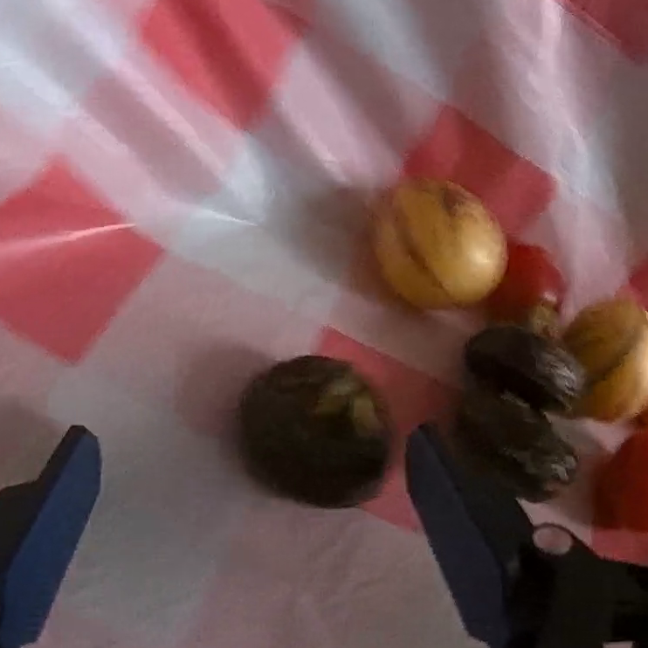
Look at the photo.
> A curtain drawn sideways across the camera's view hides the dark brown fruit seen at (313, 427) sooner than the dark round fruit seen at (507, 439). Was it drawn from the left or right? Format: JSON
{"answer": "left"}
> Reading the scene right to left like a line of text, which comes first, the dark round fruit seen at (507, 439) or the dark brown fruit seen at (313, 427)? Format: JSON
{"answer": "the dark round fruit"}
